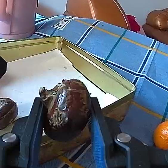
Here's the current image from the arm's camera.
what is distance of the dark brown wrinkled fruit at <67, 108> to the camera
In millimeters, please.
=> The dark brown wrinkled fruit at <67, 108> appears at a camera distance of 99 mm.
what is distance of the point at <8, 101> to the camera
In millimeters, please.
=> The point at <8, 101> appears at a camera distance of 193 mm.
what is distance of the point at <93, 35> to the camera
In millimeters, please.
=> The point at <93, 35> appears at a camera distance of 426 mm.
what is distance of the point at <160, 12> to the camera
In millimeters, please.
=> The point at <160, 12> appears at a camera distance of 2354 mm.
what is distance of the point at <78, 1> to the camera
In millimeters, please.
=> The point at <78, 1> appears at a camera distance of 1514 mm.
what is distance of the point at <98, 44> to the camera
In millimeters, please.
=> The point at <98, 44> appears at a camera distance of 412 mm.
